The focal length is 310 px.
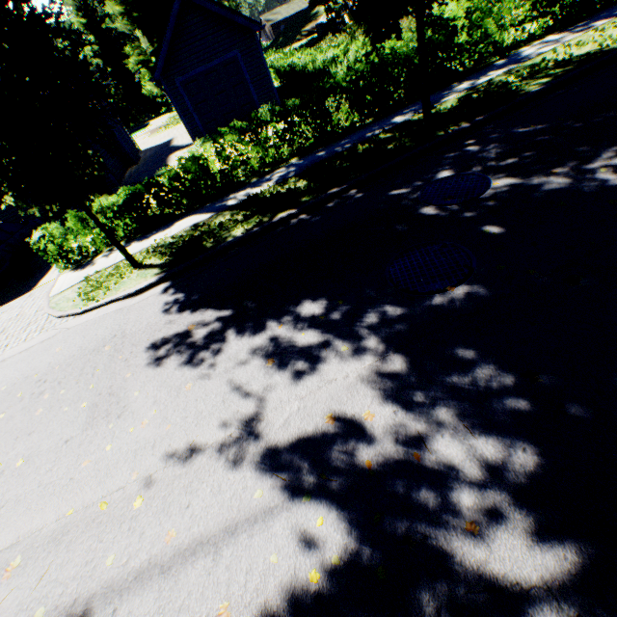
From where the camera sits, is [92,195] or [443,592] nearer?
[443,592]

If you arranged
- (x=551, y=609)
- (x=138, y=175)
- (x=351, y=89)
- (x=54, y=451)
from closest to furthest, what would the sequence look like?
(x=551, y=609)
(x=54, y=451)
(x=351, y=89)
(x=138, y=175)

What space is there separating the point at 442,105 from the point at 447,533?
9.71 m

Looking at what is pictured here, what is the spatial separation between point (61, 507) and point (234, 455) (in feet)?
7.26

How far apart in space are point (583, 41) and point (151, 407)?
12.8 m

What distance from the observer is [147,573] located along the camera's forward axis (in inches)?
109

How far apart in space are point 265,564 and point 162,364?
3.20m

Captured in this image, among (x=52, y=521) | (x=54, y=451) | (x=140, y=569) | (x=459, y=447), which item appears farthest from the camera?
(x=54, y=451)

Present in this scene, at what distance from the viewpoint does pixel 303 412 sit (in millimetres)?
3355

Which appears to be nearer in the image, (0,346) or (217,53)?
(0,346)

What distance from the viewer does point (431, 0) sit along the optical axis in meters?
5.90

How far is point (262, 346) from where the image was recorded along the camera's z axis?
14.1 feet

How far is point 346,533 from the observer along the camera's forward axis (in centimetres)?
246

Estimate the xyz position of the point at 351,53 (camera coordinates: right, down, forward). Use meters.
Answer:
(1.70, -10.09, 12.21)

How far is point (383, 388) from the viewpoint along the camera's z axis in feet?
10.6

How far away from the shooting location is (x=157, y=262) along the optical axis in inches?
291

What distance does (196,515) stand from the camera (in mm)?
2973

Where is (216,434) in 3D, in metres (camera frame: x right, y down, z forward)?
(-1.06, 1.44, 3.54)

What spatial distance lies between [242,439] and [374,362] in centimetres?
169

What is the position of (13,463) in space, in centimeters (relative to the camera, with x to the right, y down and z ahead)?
(-414, 217, 434)

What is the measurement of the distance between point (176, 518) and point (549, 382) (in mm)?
3704

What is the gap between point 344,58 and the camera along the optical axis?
14.4 meters
